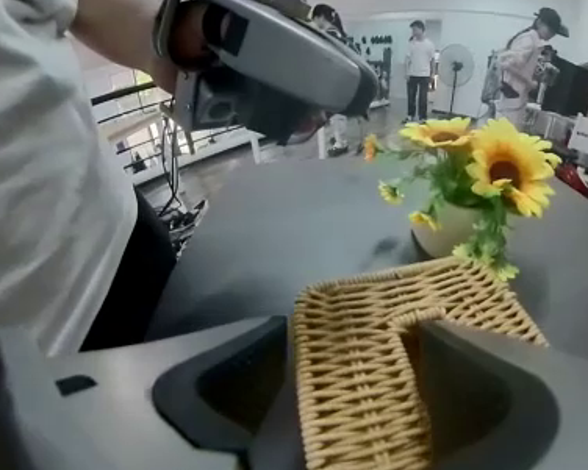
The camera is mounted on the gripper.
Q: Depth to the spot at pixel (510, 299), please. Report lengths in centimeters. Answer in JSON.
A: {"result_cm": 10.0}
Q: How far from the camera would you say the spot at pixel (433, 300) is in centimeters? Answer in JSON.
A: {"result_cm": 11.8}
Q: How far is the spot at pixel (240, 56) from where the picture was taken in centimeters? Answer in JSON.
A: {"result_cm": 9.8}
Q: Which is at a greater distance from the camera, the spot at pixel (349, 247) or the spot at pixel (290, 60)? Answer in JSON.
A: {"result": "spot at pixel (349, 247)"}
Q: what depth is the spot at pixel (527, 256) at
Report lengths in centimeters. Answer in JSON.
A: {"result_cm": 21.7}
